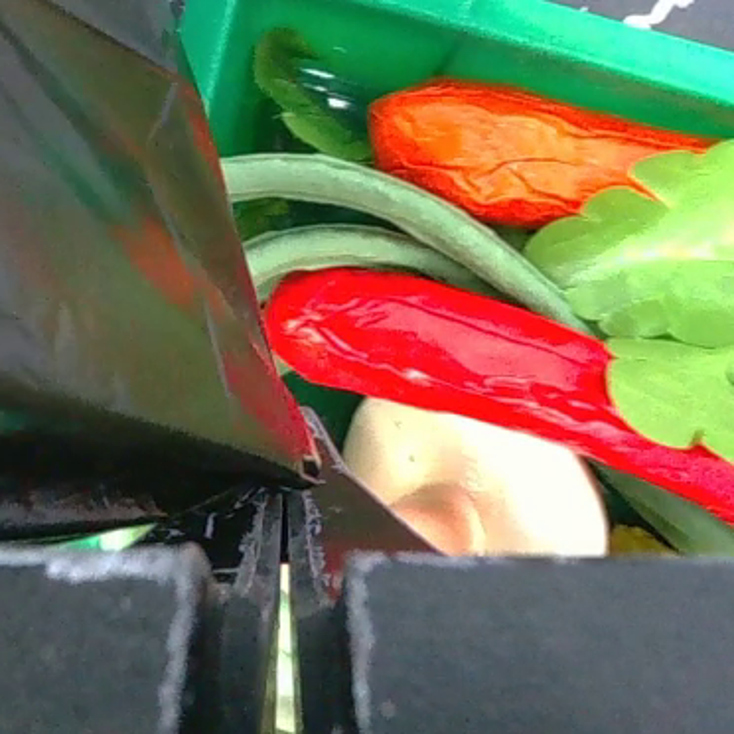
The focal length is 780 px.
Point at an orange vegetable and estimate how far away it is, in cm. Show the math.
Pixel: (517, 156)
Opposite edges: (514, 224), (547, 100)
Span in pixels = √((547 - 514)² + (224 - 100)²) = 128 px
Real span ≈ 3.1 cm
Depth = focal length · real span / span in pixels = 780 · 3.1 / 128 = 18.9 cm
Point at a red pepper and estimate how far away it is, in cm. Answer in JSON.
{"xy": [395, 338], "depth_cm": 18.2}
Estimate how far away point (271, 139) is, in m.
0.203
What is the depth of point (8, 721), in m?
0.030
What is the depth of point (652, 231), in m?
0.183
